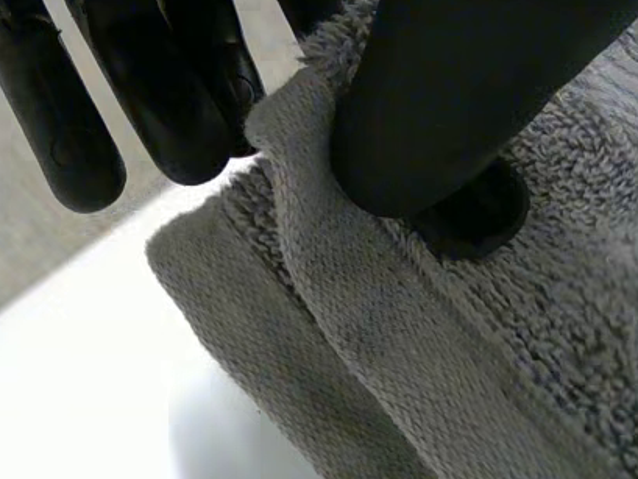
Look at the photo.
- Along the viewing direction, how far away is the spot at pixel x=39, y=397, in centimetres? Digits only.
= 31.9
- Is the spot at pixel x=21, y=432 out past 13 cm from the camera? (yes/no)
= yes
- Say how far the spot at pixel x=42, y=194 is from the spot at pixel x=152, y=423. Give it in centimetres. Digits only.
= 32.8
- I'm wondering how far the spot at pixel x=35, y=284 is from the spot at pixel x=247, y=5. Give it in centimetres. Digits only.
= 30.8
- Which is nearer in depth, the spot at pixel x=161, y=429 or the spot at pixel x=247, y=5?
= spot at pixel x=161, y=429
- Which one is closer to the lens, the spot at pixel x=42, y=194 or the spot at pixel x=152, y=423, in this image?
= spot at pixel x=152, y=423
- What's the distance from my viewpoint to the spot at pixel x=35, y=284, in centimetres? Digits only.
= 51.7
